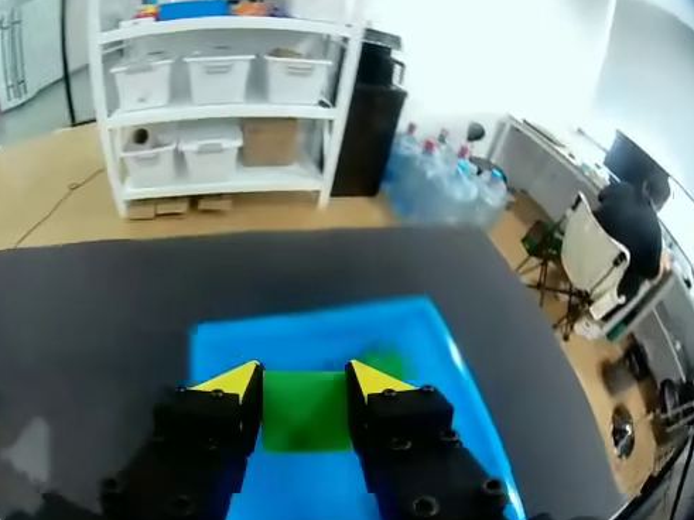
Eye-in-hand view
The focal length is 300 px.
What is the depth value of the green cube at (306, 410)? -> 100 mm
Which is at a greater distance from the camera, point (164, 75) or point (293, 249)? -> point (164, 75)
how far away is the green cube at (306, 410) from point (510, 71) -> 2445 mm
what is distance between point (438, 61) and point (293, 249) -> 1835 mm
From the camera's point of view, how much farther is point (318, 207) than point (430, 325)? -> 1414 mm
